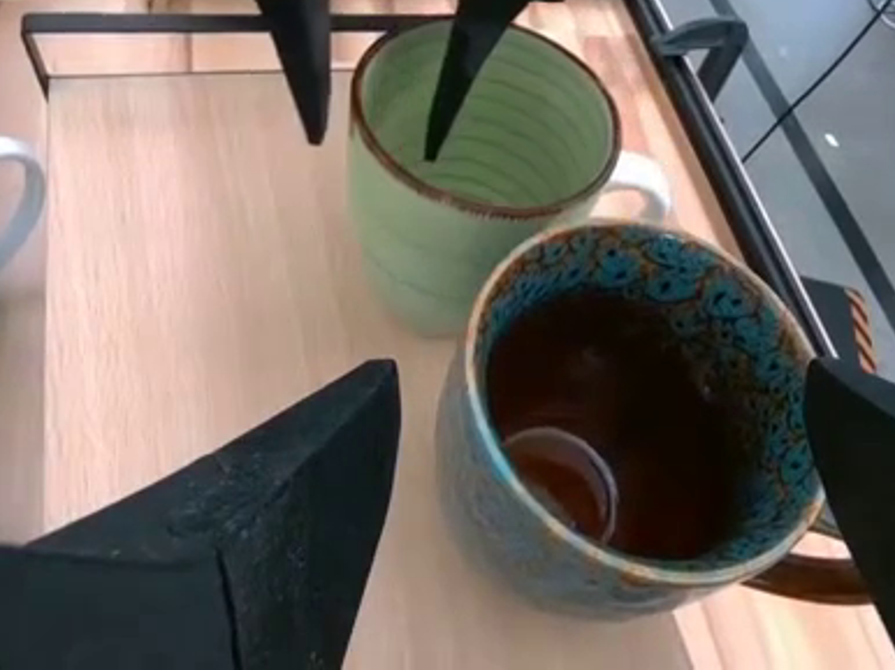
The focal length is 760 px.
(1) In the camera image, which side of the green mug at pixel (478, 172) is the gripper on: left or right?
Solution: Right
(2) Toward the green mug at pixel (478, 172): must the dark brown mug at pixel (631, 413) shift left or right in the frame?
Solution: Left
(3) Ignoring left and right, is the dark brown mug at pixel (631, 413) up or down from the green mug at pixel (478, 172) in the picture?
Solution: Down
